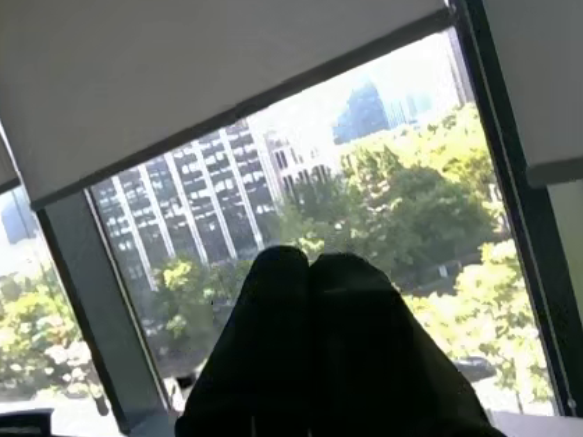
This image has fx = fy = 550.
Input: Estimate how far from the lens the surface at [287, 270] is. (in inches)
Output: It's 3.3 in away.
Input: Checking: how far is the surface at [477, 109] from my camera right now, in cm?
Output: Its depth is about 83.5 cm.
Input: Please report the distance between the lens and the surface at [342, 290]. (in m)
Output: Maybe 0.074 m.
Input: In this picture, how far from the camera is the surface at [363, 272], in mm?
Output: Estimated at 84 mm.
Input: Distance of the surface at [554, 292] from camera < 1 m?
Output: Yes.
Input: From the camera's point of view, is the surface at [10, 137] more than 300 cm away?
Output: No.
